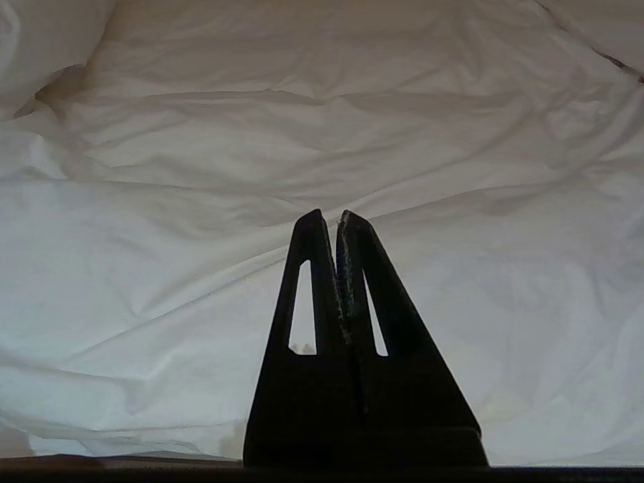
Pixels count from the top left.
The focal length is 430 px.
Operator: Looking at this photo, what's the depth of the point at x=604, y=187, in cm?
Robot: It's roughly 43.6 cm from the lens.
Operator: Of the point at x=32, y=212 and the point at x=576, y=76, which sits deeper in the scene?
Robot: The point at x=576, y=76 is farther.
Operator: Does the gap between the lens and the point at x=516, y=200 exceed 90 cm? Answer yes or no.
Robot: no
Operator: Is it more than 50 cm from the camera to the point at x=640, y=70? Answer yes or no.
Robot: yes
